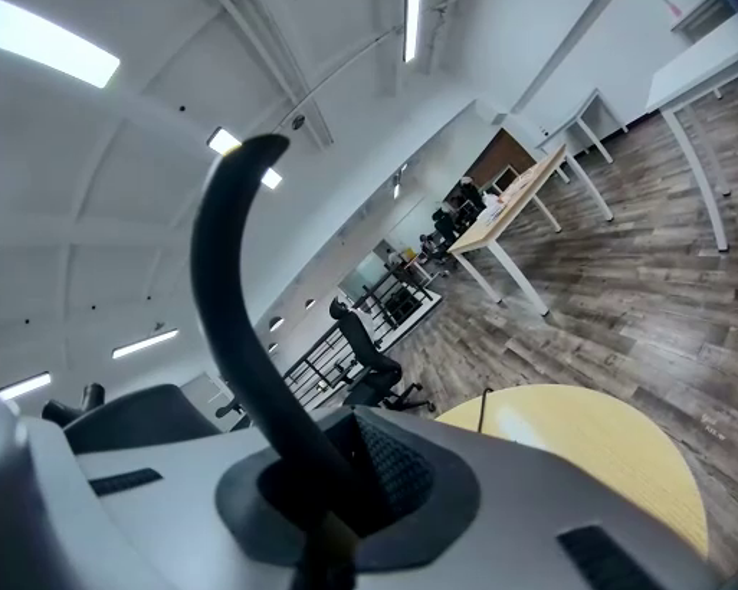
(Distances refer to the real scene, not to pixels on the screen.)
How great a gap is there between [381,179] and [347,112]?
4.516 feet

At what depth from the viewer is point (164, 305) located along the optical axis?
342.4 centimetres

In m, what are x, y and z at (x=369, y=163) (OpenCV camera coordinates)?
(0.031, -2.391, 3.629)

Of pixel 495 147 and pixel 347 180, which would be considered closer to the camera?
pixel 347 180

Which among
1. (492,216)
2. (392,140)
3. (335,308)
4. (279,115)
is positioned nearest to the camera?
(492,216)

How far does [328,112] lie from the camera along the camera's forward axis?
9.715ft

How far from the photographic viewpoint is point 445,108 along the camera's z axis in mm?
3337

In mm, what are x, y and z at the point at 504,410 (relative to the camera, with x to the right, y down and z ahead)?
(268, 222, 361)

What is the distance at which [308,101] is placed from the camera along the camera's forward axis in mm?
2465

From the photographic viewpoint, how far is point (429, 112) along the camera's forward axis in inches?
133.23

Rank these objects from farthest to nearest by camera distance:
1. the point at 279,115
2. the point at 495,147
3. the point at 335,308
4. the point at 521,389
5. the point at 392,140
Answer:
the point at 495,147, the point at 392,140, the point at 279,115, the point at 335,308, the point at 521,389

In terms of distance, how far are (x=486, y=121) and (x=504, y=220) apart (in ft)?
13.740

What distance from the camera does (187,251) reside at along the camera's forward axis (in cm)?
312.3

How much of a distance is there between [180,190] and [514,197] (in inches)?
152.49

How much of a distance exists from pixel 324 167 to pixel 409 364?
3683mm

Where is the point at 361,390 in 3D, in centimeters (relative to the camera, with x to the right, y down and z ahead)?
(-5.5, 83.7, 180.0)

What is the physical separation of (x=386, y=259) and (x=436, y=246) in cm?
125.2

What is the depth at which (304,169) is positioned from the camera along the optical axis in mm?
3709

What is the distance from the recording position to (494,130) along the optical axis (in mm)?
3730

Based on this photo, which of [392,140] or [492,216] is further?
[392,140]

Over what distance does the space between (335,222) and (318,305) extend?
2.487 meters

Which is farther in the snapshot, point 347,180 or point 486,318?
point 347,180

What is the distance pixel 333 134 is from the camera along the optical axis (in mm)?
3474
